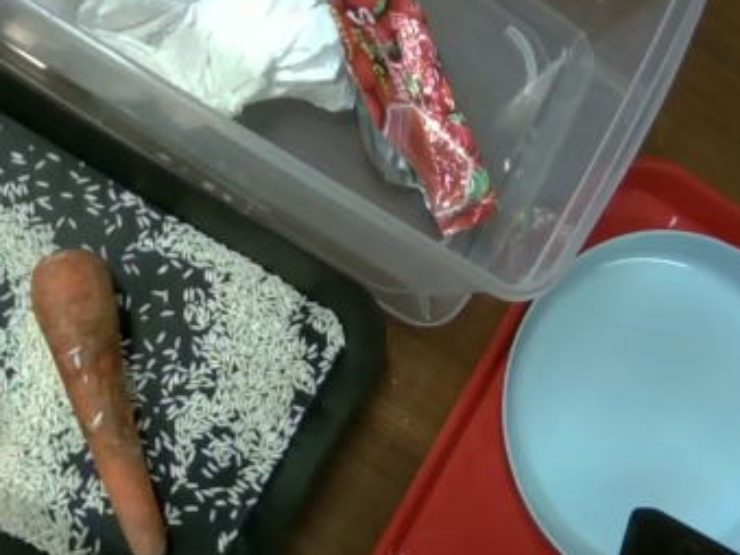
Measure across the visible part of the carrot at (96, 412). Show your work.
True size: about 13.0 cm
Edge pixels: (62, 252), (124, 536)
Size in the image = sqrt((124 - 62)^2 + (536 - 252)^2) = 291 px
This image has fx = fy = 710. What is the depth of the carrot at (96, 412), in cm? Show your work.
Distance from the camera = focal length * true size / size in the image = 710 * 13.0 / 291 = 31.7 cm
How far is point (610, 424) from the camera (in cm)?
36.4
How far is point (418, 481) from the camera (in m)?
0.346
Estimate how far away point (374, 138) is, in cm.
34.8
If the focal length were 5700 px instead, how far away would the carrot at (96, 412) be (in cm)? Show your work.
Distance from the camera = focal length * true size / size in the image = 5700 * 13.0 / 291 = 254.6 cm
